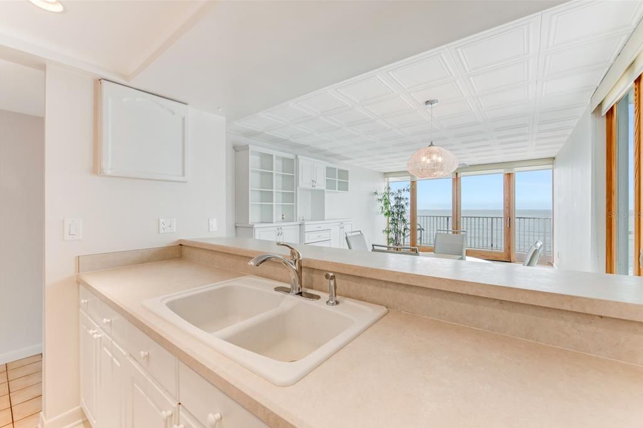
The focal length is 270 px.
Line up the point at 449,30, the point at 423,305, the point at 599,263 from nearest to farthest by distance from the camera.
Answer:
the point at 423,305
the point at 449,30
the point at 599,263

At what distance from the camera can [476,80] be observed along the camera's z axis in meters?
2.32

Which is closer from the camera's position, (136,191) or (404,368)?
(404,368)

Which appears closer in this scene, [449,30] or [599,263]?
[449,30]

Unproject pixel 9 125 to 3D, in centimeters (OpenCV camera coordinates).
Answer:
(-272, -78, 238)

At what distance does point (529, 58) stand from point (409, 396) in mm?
2487

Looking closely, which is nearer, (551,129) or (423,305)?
(423,305)

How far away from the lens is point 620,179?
221cm

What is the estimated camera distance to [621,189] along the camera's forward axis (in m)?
2.18

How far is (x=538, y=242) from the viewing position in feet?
8.17

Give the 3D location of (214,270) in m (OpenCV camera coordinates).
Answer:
(-0.69, 0.36, 1.74)

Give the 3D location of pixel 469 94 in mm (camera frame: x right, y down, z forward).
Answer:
(1416, -1136, 2599)

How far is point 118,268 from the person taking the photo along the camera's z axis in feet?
5.85

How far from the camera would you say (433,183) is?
6.99 meters

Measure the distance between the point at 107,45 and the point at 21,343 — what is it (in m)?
2.70

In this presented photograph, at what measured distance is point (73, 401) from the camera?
166cm

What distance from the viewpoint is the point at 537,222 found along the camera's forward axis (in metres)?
6.11

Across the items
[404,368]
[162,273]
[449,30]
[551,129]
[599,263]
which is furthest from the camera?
[551,129]

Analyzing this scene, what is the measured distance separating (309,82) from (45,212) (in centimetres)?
172

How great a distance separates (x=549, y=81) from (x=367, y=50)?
1.99m

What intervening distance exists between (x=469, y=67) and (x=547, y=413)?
7.65 feet

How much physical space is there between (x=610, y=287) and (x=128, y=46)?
2.36 m

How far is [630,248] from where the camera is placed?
2011 mm
